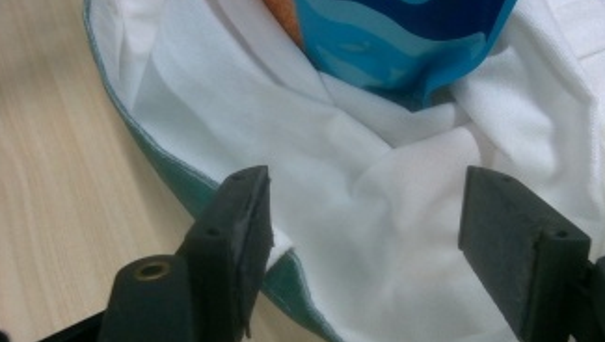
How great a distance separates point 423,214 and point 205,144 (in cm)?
10.3

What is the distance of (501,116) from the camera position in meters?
0.15

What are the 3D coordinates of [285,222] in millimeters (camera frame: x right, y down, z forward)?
(-7, 23, 179)

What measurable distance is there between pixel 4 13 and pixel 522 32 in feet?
1.00

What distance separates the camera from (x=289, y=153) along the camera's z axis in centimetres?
17.8

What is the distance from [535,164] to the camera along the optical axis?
5.64 inches

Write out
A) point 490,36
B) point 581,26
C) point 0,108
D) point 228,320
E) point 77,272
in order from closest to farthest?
point 228,320 → point 490,36 → point 581,26 → point 77,272 → point 0,108

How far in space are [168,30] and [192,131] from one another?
0.05m

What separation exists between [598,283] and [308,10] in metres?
0.13

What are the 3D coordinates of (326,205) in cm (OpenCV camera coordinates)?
(1.1, 1.5, 17.7)

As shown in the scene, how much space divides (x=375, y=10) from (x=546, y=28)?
0.198 feet

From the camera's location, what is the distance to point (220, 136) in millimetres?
185

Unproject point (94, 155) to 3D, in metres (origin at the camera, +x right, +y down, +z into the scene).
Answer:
(-0.108, -0.008, 0.217)

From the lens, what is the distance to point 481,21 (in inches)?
4.83

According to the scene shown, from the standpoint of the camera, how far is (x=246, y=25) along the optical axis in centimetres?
17.6

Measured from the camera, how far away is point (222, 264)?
0.07 metres

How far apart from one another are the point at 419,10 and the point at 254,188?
82 millimetres

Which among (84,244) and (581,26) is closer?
(581,26)

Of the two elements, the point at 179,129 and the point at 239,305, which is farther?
the point at 179,129

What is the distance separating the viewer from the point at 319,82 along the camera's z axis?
165mm

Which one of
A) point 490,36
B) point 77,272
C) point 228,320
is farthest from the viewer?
point 77,272

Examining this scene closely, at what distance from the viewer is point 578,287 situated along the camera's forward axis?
0.218 ft

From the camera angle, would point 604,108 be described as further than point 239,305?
Yes
